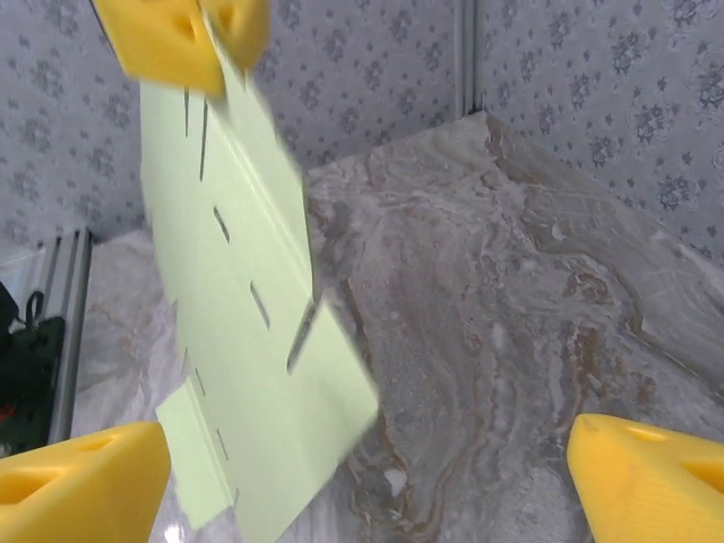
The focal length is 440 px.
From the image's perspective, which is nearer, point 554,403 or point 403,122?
point 554,403

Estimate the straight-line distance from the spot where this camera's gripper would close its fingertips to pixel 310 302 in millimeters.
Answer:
48

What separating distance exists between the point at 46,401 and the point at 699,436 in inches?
25.13

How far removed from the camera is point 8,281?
663mm

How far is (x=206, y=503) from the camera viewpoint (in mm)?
297

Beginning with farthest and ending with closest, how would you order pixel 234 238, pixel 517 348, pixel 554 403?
1. pixel 517 348
2. pixel 554 403
3. pixel 234 238

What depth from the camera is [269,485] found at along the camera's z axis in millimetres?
204

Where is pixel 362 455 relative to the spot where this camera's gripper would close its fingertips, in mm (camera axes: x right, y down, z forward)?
(-2, 129, 301)

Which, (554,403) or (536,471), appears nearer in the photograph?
(536,471)

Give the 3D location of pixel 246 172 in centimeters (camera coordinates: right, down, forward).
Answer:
(-4.1, -3.5, 15.3)

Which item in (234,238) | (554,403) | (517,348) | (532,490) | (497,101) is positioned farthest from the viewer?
(497,101)

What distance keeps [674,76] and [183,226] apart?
52.2 centimetres

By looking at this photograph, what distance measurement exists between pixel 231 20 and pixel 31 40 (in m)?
0.623

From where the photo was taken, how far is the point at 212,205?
7.81 inches

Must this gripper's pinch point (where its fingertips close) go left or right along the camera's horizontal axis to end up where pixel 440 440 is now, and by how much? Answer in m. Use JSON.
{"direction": "right", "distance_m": 0.068}

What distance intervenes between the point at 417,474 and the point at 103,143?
647mm

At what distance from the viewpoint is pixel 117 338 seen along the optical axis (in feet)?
1.787

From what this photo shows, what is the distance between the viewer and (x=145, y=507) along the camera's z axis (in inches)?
3.38

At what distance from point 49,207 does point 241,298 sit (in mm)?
691

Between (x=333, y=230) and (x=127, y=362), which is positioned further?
(x=333, y=230)

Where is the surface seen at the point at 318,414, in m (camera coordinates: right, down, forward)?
(-0.015, 0.046, 0.143)

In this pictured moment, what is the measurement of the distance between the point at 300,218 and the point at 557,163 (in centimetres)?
63.1

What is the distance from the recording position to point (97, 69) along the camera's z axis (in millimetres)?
606

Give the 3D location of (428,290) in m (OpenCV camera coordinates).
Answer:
(0.076, 0.021, 0.521)

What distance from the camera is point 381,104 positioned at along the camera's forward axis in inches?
31.54

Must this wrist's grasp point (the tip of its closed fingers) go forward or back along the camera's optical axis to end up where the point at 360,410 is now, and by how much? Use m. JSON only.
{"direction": "forward", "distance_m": 0.025}

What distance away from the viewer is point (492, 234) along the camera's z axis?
57.0 centimetres
